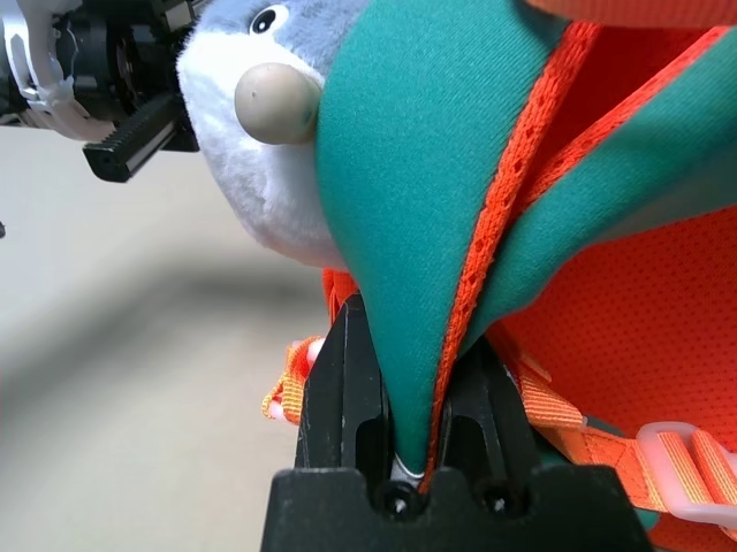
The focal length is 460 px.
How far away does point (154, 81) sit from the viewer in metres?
0.198

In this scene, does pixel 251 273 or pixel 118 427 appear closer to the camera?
pixel 118 427

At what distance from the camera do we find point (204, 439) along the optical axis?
261 mm

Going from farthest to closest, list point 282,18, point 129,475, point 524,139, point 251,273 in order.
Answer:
point 251,273 → point 129,475 → point 282,18 → point 524,139

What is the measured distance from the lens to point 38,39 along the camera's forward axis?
17.7 cm

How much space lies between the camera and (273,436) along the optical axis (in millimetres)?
261

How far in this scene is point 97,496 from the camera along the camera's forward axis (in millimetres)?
239

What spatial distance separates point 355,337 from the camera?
0.096 meters

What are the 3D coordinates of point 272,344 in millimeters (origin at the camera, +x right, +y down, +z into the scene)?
(-62, 47, 313)

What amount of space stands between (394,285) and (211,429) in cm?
22.9

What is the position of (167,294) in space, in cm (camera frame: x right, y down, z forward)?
(-15.4, 1.4, 35.8)

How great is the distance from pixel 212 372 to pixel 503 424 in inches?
10.12

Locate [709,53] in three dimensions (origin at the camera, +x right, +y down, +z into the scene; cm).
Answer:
(4.7, -3.0, 6.1)

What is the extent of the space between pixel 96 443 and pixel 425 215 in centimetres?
27.4

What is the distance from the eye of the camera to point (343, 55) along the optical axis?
3.16 inches

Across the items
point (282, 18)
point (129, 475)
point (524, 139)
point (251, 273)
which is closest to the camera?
point (524, 139)

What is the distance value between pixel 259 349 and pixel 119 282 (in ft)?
0.495

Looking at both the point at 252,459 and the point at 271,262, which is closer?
the point at 252,459

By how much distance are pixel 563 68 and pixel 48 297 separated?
1.352ft

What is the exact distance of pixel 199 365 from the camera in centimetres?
30.3

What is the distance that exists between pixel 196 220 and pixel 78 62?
0.259 meters

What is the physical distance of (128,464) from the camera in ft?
0.827

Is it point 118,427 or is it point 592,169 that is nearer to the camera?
point 592,169
